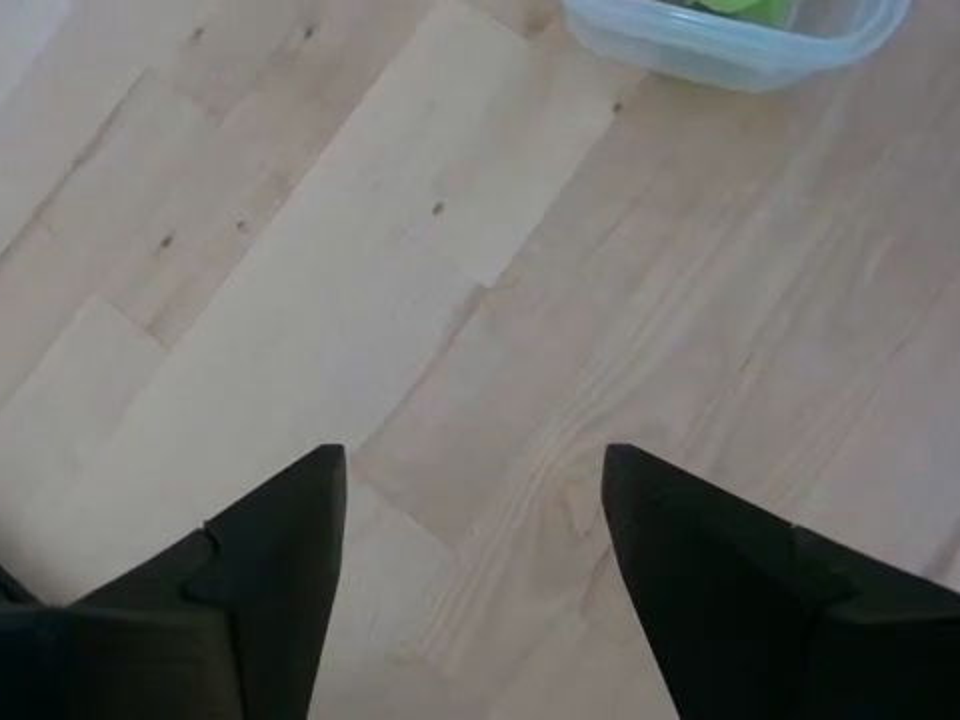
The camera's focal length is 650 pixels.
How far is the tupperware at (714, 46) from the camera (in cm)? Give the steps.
Physical span ~ 10.4 cm
Opposite edges: (583, 46), (881, 46)
Apparent span = 881 - 583 = 298 px
Depth = focal length * physical span / apparent span = 650 * 10.4 / 298 = 22.7 cm
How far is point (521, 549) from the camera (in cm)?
24.5
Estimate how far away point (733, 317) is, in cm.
24.9
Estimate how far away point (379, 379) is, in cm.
26.0
